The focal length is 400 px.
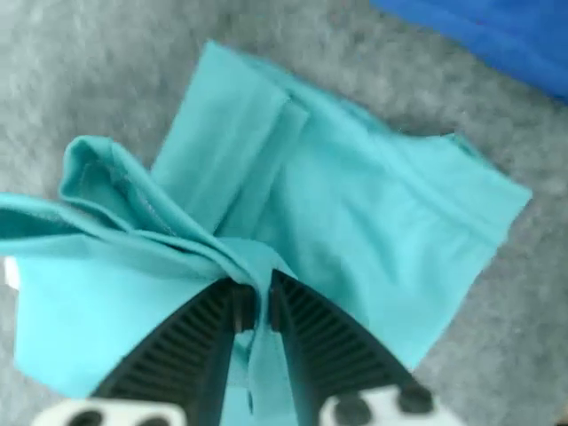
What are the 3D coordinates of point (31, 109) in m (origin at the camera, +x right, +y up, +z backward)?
(-0.129, 0.054, -0.207)

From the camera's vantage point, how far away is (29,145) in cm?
20.9

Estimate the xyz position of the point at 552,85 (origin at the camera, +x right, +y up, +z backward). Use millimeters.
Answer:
(115, 55, -171)

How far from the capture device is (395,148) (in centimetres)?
18.3

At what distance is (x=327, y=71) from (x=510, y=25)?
0.079 metres

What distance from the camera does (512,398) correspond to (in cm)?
20.7

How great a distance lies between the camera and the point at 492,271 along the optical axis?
20.1 centimetres

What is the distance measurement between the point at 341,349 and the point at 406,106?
0.139 meters

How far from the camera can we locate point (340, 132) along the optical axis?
0.177m

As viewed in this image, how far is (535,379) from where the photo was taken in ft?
0.673

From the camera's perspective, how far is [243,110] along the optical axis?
17.4 centimetres

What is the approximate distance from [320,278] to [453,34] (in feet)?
0.404

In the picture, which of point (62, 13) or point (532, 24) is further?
point (62, 13)

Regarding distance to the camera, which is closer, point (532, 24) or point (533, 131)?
point (532, 24)

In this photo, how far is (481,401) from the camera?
209mm

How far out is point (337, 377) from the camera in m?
0.087

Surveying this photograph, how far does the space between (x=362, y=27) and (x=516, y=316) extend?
0.162 meters

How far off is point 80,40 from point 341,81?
0.132 metres

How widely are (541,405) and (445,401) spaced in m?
0.049

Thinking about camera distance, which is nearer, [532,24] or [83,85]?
[532,24]

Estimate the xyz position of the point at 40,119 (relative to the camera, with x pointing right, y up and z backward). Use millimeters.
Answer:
(-125, 49, -207)
